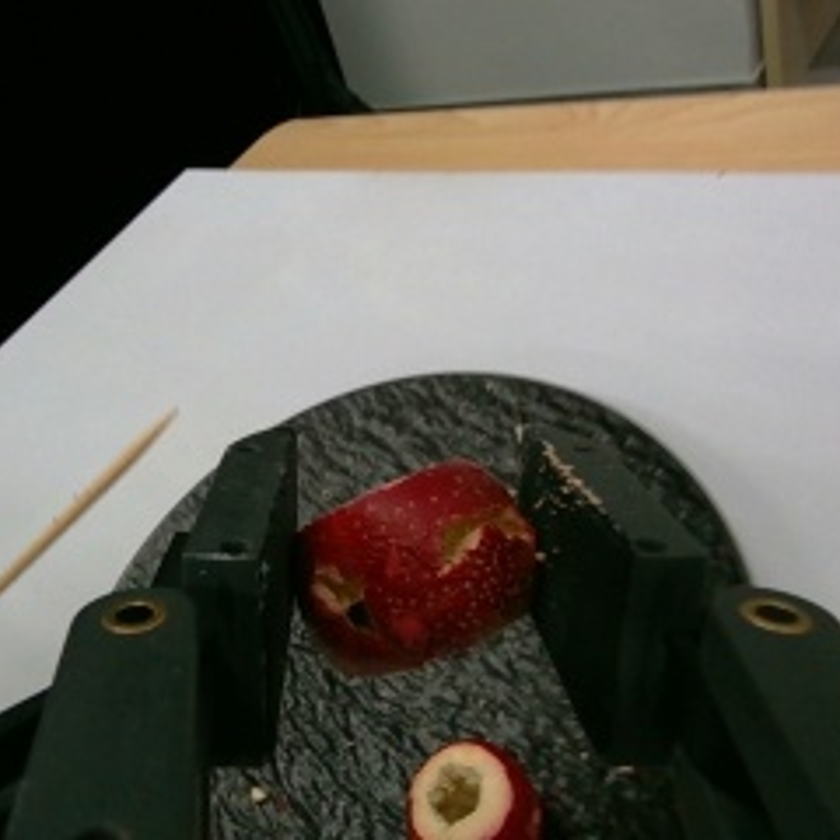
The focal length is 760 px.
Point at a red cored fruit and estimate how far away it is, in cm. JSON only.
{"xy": [414, 572], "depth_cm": 8.6}
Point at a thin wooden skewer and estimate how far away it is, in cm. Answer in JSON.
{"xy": [138, 446], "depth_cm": 37.5}
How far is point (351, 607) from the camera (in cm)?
8.8
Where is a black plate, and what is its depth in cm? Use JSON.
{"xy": [365, 726], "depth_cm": 21.7}
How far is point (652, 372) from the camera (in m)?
0.269
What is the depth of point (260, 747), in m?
0.074
